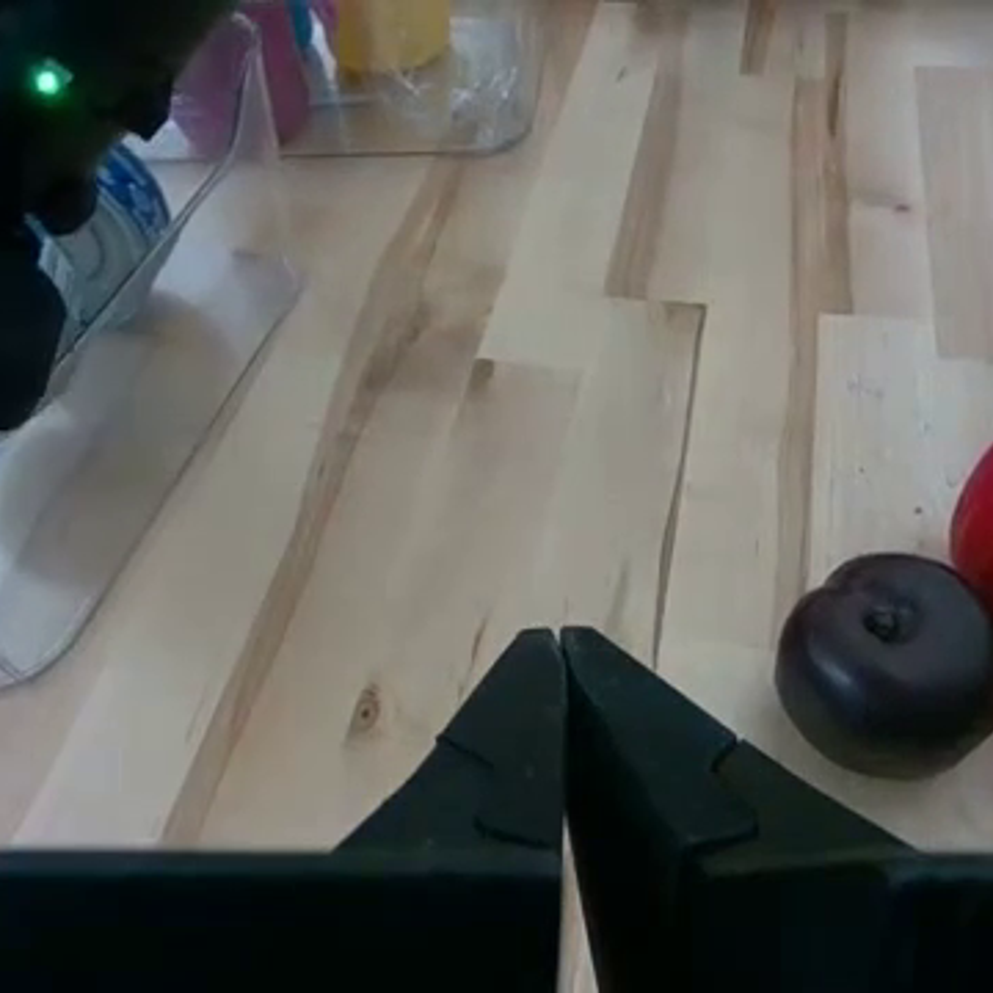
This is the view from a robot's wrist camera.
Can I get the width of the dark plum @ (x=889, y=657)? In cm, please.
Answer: 5.7 centimetres
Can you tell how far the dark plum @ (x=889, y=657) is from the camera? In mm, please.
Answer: 220 millimetres
